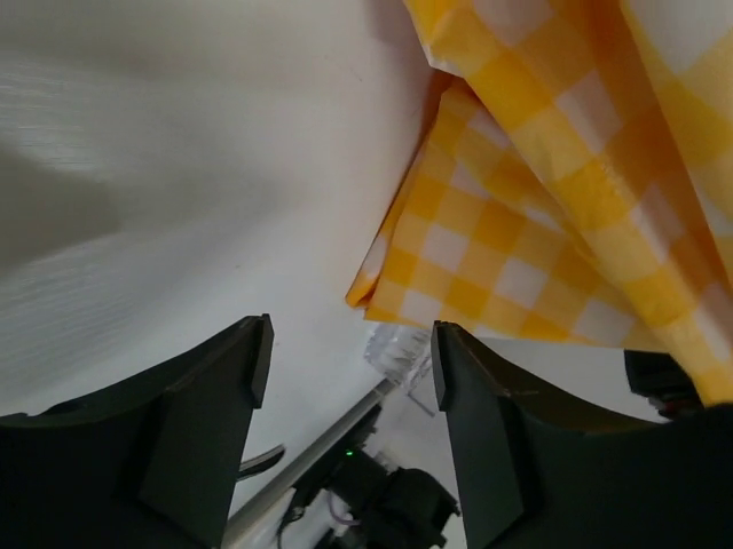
What is the distance between the camera and the point at (456,378)? A rough figure will do. Use a full sentence.
The point at (456,378) is at a depth of 12 cm.
What is the distance between the camera and the point at (102,178)? A rough figure will do. Use a full sentence.
The point at (102,178) is at a depth of 11 cm.
What is the distance between the camera and the point at (215,219)? A rough figure will do. Use a full sentence.
The point at (215,219) is at a depth of 16 cm.
What is the distance between the camera and the point at (175,503)? A rough figure will do. Use a full sentence.
The point at (175,503) is at a depth of 9 cm.
What is the distance between the camera and the point at (606,153)? A rough figure will do. Use a full sentence.
The point at (606,153) is at a depth of 16 cm.
What is the distance between the camera and the point at (388,355)? A rough figure will do. Use a full sentence.
The point at (388,355) is at a depth of 44 cm.
What is the true 3D distance from the point at (175,503) to the point at (388,355)? A rough figure will do. Use a full sentence.
A string stretched from the point at (175,503) to the point at (388,355) would measure 36 cm.
distance camera the point at (233,184)
A rough figure will do. Use a full sentence.
The distance between the camera and the point at (233,184) comes out to 16 cm.
